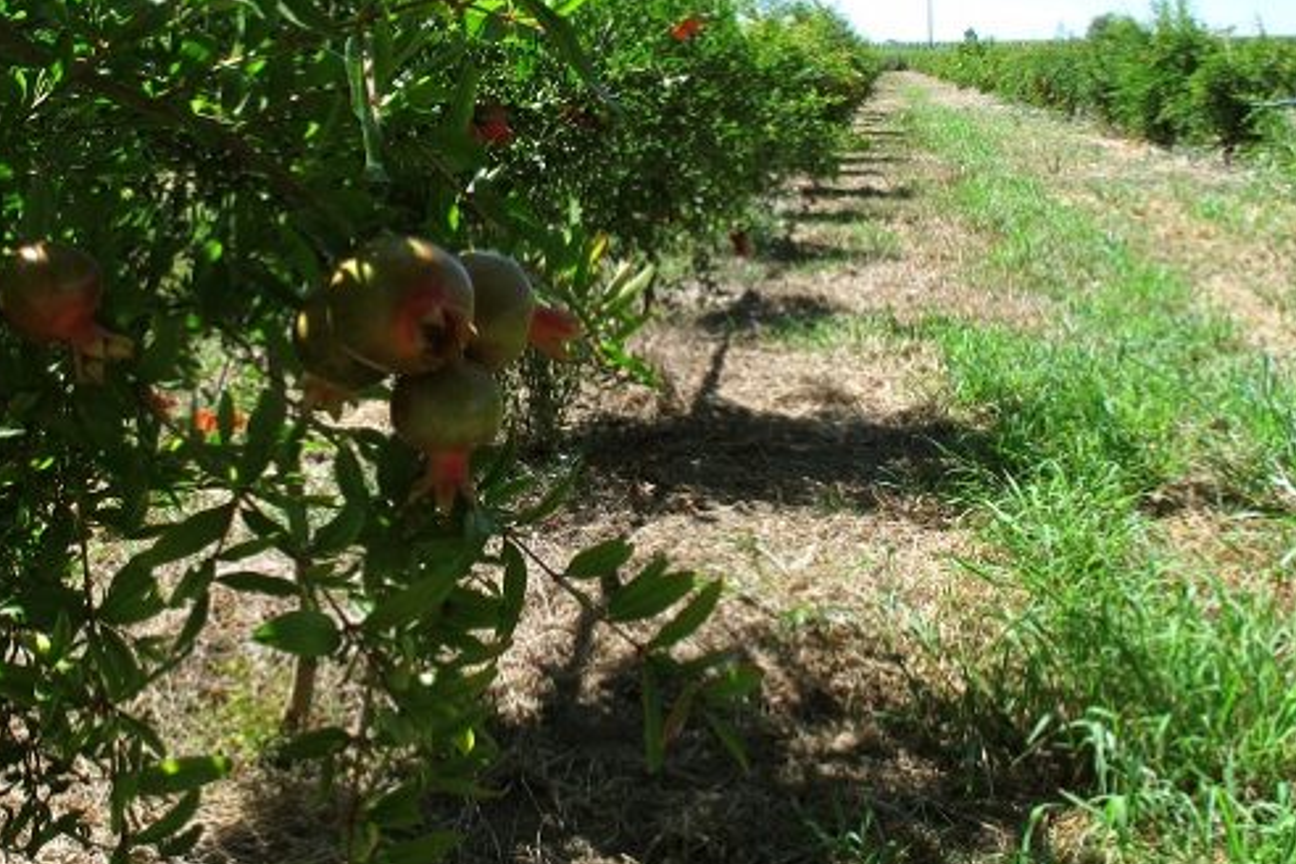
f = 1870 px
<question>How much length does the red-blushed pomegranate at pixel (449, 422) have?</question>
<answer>89 mm</answer>
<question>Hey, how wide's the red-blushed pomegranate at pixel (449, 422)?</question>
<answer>63 mm</answer>
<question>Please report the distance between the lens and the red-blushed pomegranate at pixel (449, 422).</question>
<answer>1099 mm</answer>
